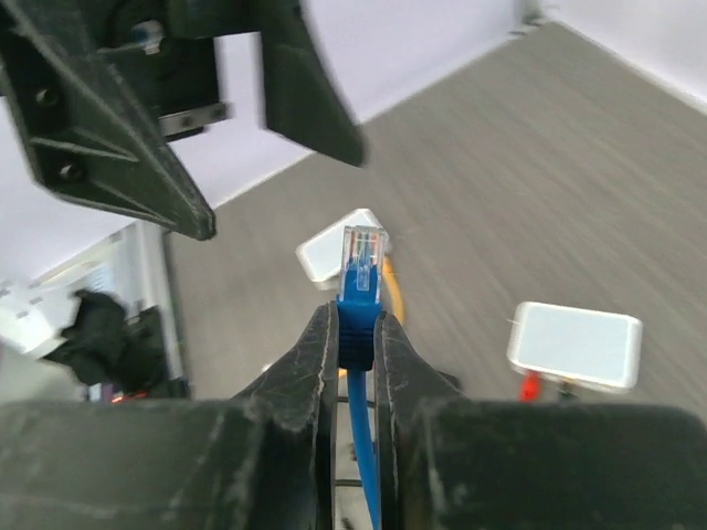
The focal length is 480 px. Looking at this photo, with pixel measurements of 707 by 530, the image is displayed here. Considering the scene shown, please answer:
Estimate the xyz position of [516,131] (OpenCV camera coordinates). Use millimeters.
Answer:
(220, -180, 636)

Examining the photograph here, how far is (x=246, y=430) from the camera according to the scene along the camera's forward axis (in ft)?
0.111

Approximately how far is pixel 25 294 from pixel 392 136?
505 mm

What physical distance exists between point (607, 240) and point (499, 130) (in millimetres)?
226

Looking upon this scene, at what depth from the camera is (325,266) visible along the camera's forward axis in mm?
599

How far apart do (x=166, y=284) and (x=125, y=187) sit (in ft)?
1.849

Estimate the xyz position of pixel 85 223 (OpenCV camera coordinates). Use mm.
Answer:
(-441, -68, 798)

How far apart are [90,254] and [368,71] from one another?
1.843 ft

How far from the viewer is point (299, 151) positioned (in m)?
0.778

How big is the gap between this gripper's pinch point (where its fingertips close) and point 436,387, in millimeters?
65

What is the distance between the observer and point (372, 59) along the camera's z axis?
0.776m

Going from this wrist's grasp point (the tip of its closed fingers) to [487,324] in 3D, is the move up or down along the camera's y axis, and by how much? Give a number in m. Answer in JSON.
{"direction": "down", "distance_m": 0.045}

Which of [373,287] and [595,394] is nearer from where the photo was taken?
[373,287]

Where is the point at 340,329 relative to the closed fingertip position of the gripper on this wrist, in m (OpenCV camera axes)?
(-0.005, 0.000, -0.024)

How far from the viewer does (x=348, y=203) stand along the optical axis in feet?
2.214

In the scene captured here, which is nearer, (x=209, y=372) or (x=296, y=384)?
(x=296, y=384)

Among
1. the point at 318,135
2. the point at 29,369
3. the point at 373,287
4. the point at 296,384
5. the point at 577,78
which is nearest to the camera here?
the point at 296,384

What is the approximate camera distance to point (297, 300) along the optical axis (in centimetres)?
61.1

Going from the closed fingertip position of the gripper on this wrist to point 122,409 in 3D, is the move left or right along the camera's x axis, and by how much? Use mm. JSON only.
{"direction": "left", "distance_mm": 19}

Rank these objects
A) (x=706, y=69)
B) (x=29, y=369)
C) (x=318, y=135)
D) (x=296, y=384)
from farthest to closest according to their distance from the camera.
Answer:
1. (x=29, y=369)
2. (x=706, y=69)
3. (x=318, y=135)
4. (x=296, y=384)

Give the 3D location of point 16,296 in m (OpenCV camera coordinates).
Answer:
(-0.332, 0.031, 0.478)

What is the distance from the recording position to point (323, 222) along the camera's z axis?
673 millimetres

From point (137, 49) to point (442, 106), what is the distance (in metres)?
0.572

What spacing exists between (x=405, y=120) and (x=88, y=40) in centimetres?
60.3

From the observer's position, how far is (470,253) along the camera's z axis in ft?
1.826

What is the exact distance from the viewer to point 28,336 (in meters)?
0.483

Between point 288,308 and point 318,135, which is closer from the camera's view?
point 318,135
